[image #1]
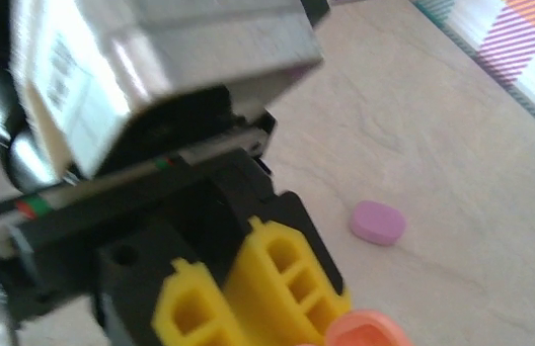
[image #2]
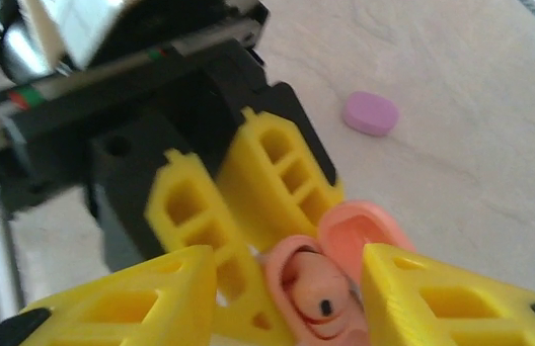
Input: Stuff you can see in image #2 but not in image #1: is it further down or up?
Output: Down.
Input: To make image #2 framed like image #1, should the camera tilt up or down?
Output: Up.
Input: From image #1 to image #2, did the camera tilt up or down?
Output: Down.
